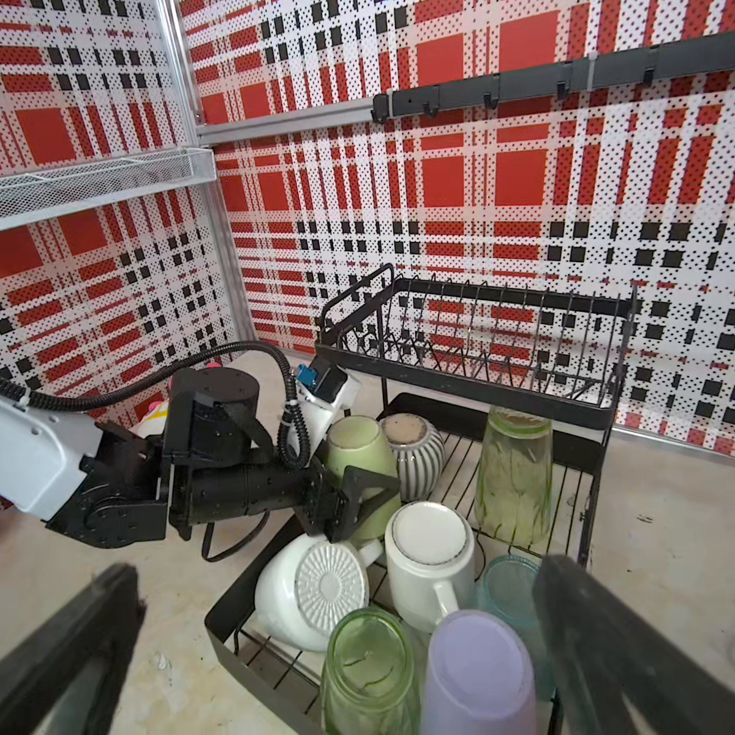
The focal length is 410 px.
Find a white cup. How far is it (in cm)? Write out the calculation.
Pixel: (430, 542)
Endpoints: (387, 567), (473, 567)
Span in the image = 473 - 387 = 86 px
True span ≈ 7.5 cm
Depth = focal length · true span / span in the image = 410 · 7.5 / 86 = 35.8 cm
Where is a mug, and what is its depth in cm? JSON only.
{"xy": [357, 445], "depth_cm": 41.1}
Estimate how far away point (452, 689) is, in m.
0.239
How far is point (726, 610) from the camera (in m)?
0.402
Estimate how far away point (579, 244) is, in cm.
59.1
